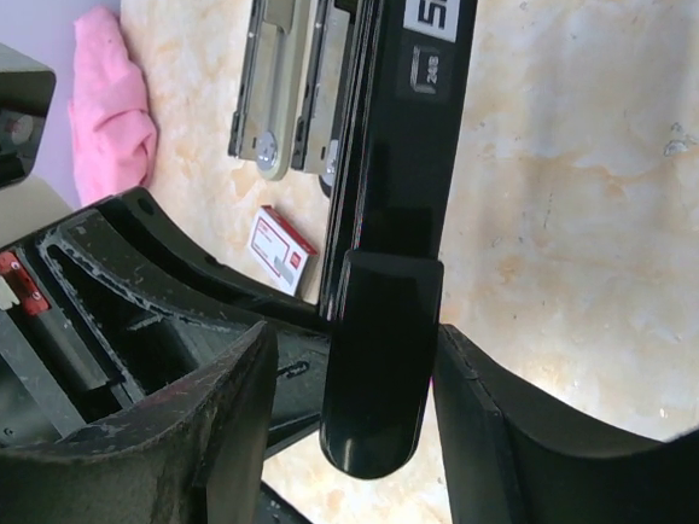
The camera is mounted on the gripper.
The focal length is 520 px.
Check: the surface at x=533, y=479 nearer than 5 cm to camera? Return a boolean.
False
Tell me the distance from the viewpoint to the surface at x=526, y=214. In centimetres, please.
About 23.6 cm
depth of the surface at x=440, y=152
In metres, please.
About 0.130 m
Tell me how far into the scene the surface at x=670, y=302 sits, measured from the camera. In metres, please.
About 0.191 m
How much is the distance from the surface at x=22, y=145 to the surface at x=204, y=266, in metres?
About 0.070 m
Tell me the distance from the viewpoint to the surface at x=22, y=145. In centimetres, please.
About 17.3 cm
